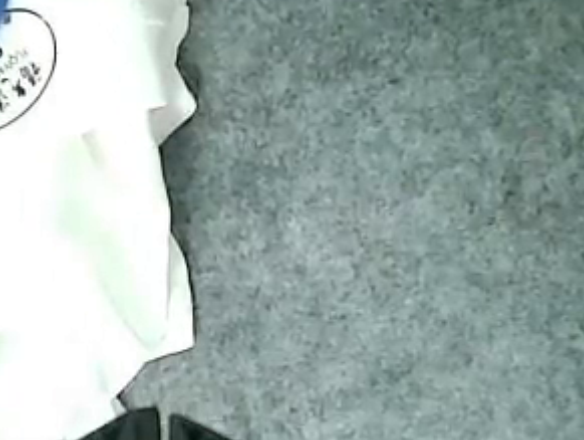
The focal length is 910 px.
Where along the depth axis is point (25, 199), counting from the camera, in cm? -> 19.1 cm
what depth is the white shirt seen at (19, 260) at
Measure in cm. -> 19.2 cm
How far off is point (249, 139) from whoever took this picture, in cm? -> 21.7 cm
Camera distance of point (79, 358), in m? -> 0.199 m
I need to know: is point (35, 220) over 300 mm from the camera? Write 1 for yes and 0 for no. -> 0
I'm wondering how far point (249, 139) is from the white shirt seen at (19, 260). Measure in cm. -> 6.1 cm
